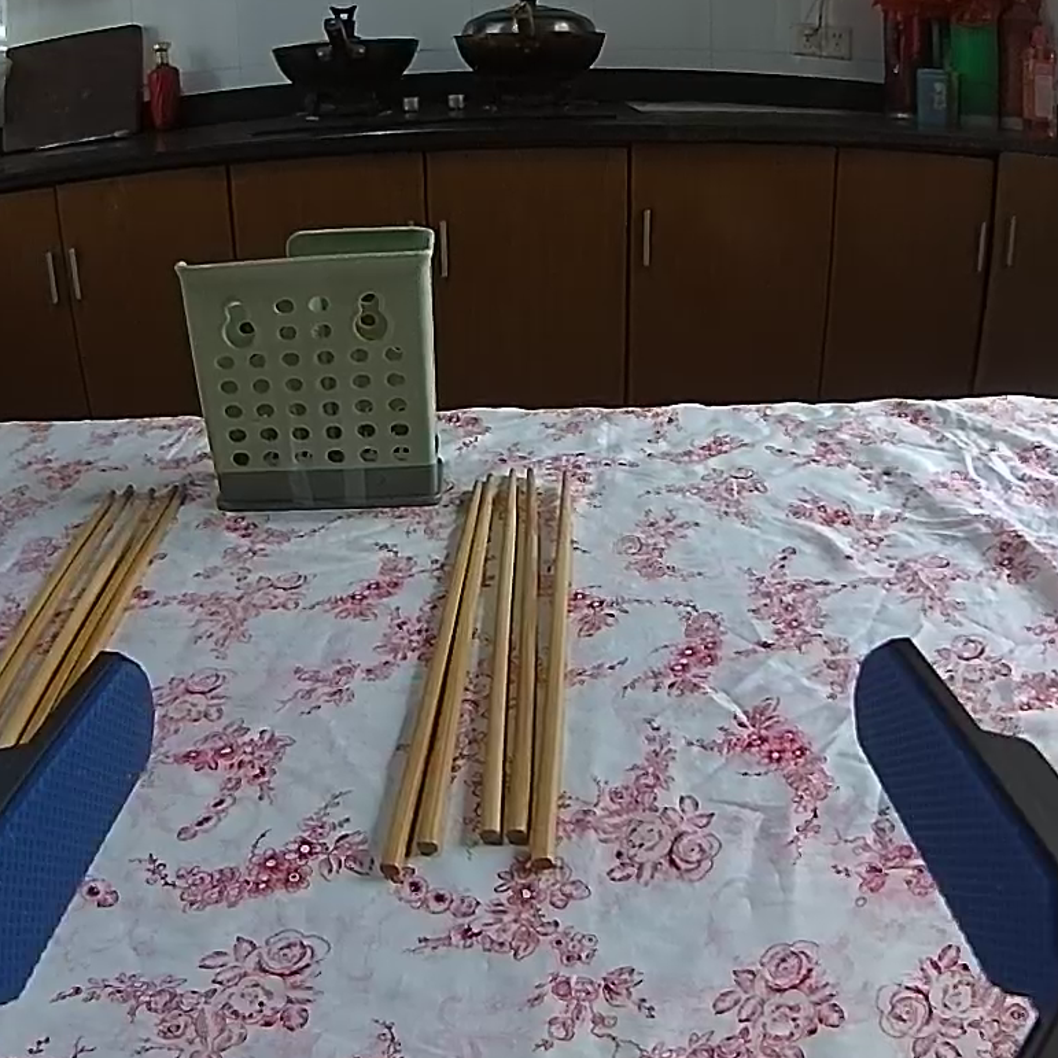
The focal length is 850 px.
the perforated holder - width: 12.8 cm
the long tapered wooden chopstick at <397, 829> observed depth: 25.2 cm
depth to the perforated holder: 42.9 cm
